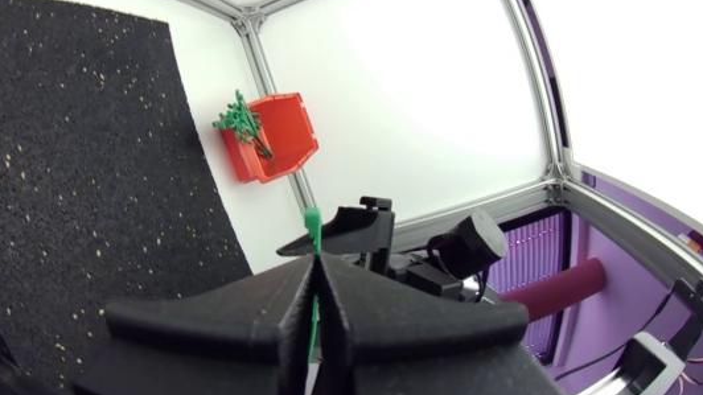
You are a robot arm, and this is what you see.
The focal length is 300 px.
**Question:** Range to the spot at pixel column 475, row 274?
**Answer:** 26.2 cm

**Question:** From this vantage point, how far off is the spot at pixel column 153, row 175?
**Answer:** 31.9 cm

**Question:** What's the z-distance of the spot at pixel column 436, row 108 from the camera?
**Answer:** 75.8 cm

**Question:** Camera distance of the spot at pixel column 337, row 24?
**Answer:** 70.9 cm

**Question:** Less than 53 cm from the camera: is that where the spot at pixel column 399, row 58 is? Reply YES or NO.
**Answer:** NO

